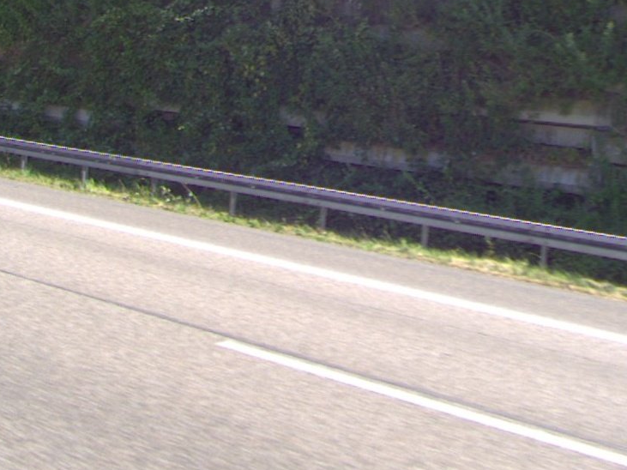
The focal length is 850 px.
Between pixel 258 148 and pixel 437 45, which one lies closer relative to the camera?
pixel 437 45

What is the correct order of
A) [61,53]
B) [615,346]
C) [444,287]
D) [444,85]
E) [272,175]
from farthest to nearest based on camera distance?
[61,53] → [272,175] → [444,85] → [444,287] → [615,346]

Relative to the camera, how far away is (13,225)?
11.3 m

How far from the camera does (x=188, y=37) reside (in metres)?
20.1

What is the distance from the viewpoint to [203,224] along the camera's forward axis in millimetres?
14397

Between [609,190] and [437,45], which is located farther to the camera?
[437,45]

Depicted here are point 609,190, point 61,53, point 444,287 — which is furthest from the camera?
point 61,53

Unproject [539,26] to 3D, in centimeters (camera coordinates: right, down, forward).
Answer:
(432, -385, 1582)

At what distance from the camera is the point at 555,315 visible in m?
9.47

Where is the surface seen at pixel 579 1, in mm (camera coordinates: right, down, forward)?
(5125, -4317, 15823)

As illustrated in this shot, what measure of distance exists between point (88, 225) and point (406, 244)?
583 cm

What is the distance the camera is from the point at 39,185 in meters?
17.6

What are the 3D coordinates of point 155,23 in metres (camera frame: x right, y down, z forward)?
(-3.83, -4.95, 20.37)

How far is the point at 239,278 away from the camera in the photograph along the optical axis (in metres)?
9.34

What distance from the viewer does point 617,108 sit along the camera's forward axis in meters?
15.1

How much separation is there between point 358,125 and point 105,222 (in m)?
6.40

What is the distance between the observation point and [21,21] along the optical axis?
23491 mm

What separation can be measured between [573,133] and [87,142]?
11991 mm

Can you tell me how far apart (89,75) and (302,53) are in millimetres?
6282

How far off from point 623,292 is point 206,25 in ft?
40.1

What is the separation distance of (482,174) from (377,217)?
334 cm

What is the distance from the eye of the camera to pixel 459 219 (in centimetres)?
1306

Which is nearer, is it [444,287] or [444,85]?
[444,287]
